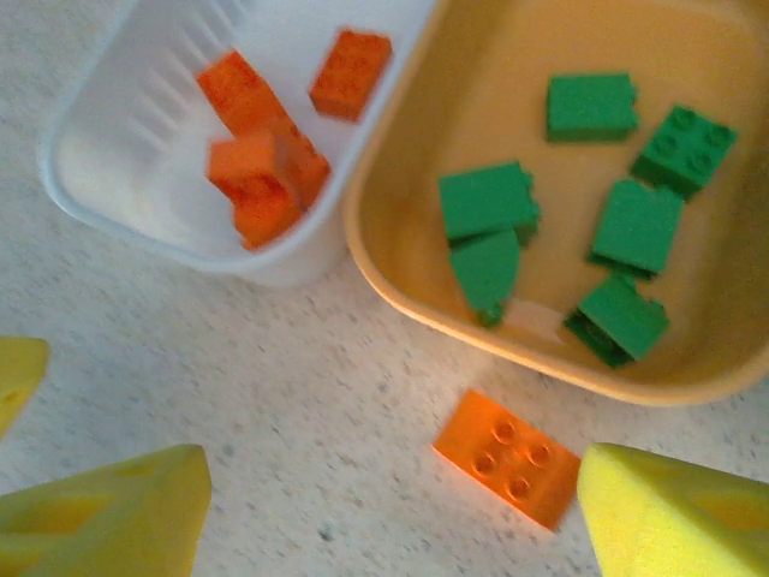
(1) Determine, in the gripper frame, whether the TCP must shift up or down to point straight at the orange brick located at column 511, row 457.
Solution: down
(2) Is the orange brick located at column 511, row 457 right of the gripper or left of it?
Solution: right
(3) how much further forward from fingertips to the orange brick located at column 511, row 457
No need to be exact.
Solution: approx. 3 in
